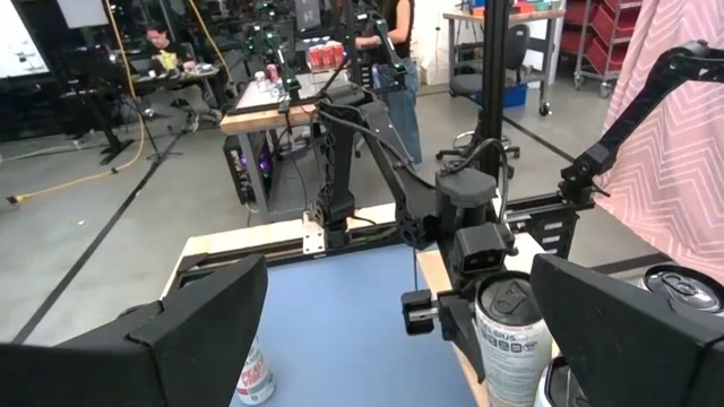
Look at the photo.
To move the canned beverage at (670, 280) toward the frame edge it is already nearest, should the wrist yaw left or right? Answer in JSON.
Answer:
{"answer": "left"}
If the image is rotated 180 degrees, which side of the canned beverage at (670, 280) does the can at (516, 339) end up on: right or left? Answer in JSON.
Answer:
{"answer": "right"}
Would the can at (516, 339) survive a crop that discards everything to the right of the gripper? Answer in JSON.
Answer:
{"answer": "no"}
